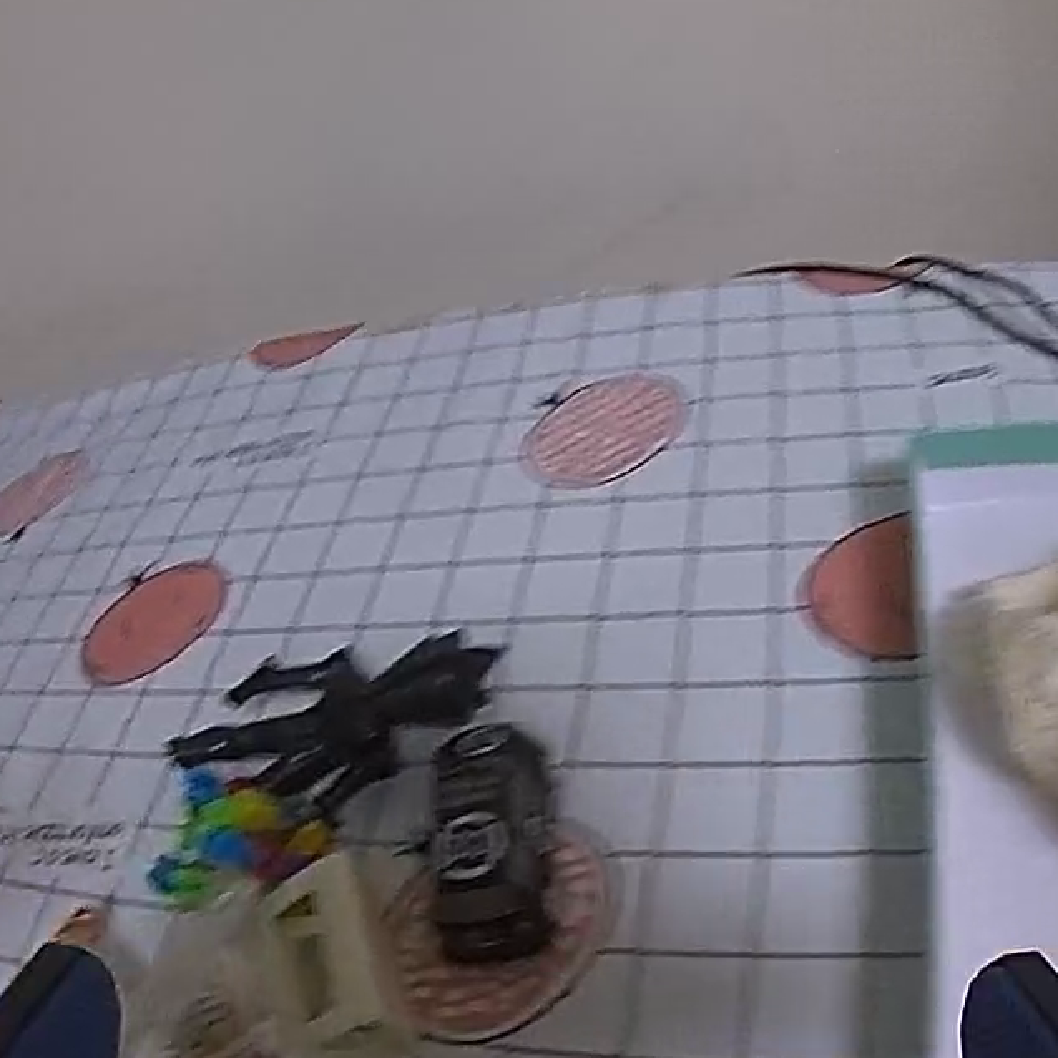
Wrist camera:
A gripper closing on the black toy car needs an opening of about 1.2 inches.
